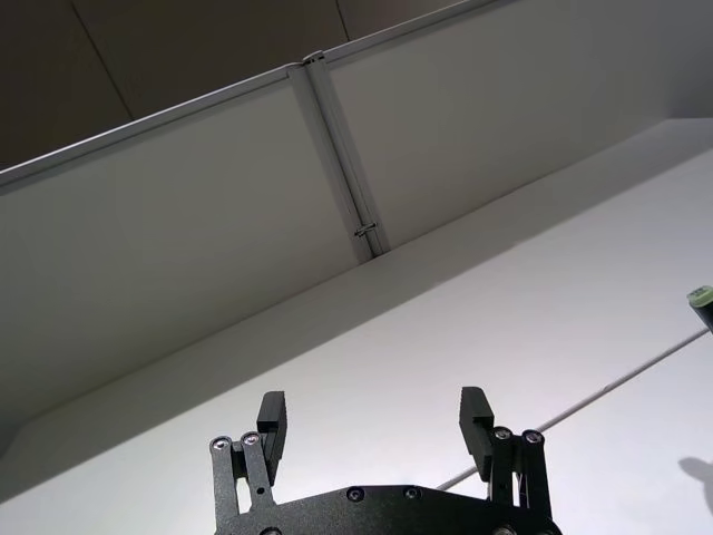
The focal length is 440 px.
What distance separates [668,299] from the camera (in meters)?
0.390

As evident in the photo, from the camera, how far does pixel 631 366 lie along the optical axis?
1.139 ft

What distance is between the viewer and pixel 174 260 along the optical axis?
24.52 inches

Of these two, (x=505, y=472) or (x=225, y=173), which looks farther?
(x=225, y=173)

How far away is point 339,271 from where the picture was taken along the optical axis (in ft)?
2.352

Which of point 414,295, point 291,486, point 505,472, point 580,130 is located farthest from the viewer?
point 580,130

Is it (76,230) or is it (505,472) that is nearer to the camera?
(505,472)

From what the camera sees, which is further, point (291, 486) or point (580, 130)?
point (580, 130)

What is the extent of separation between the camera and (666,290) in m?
0.400

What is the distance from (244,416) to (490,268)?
0.332 meters

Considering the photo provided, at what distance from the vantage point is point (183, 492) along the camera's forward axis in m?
0.418

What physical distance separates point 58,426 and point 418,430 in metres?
0.521

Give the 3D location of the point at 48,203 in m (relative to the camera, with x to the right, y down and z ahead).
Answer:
(-0.378, -0.082, 0.534)

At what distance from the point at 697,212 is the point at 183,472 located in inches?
24.06

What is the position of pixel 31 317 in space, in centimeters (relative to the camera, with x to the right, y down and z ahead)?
(-43.5, 6.3, 58.3)

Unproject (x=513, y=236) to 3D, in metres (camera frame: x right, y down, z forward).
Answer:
(0.206, -0.043, 0.572)

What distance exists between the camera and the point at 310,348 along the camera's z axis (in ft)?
1.752

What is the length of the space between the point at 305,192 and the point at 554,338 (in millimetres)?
400

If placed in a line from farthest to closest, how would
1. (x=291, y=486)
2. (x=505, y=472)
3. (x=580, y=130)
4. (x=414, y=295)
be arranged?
(x=580, y=130) → (x=414, y=295) → (x=291, y=486) → (x=505, y=472)

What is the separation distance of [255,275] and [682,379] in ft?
1.771

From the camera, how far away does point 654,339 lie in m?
0.360

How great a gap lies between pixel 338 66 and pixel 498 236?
0.316 metres

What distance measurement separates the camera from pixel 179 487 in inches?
16.68
